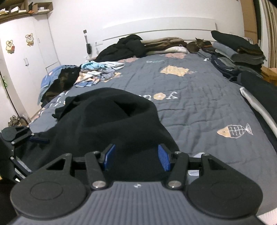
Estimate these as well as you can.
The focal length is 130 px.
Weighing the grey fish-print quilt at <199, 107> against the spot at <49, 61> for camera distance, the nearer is the grey fish-print quilt at <199, 107>.
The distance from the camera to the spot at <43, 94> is 1.082 m.
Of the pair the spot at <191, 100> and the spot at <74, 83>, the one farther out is the spot at <74, 83>.
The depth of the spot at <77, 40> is 1.840 m.
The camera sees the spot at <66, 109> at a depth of 0.484 m.
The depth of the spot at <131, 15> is 1.447 m.
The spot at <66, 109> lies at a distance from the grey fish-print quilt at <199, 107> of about 0.546 m.
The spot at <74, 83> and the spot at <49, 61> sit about 1.636 m from each other.
